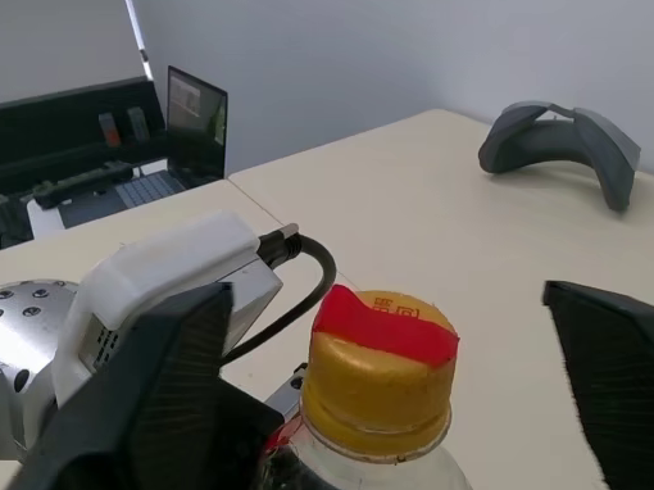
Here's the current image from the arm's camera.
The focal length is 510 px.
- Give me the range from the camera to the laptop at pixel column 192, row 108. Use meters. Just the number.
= 0.883
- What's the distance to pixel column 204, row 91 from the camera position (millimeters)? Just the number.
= 844
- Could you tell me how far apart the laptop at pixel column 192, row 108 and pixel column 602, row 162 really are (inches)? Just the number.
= 26.0
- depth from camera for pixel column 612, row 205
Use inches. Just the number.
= 19.6
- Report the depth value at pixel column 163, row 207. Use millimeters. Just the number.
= 617
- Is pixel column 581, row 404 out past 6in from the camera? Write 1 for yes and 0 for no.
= 0
